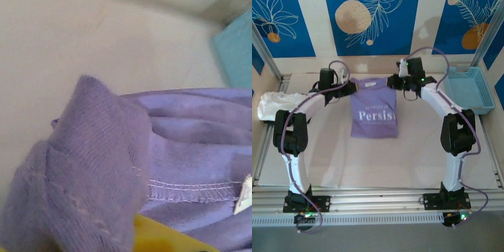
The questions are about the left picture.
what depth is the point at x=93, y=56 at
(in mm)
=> 321mm
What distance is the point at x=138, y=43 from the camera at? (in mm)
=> 395mm
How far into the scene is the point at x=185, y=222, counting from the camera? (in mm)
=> 145mm
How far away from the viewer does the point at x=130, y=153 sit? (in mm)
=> 81mm
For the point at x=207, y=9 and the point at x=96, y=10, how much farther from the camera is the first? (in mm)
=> 250mm
